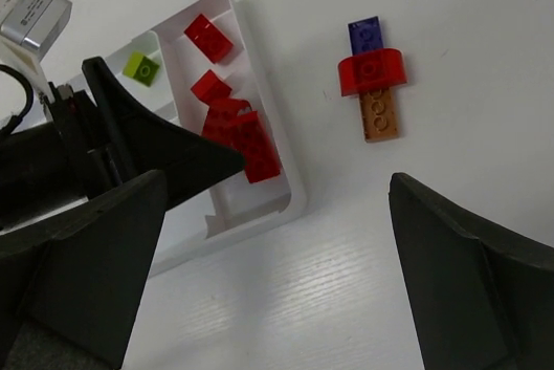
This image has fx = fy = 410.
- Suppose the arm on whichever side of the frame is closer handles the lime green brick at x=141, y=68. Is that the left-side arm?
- Yes.
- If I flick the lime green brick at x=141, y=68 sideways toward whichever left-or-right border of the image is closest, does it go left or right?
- Left.
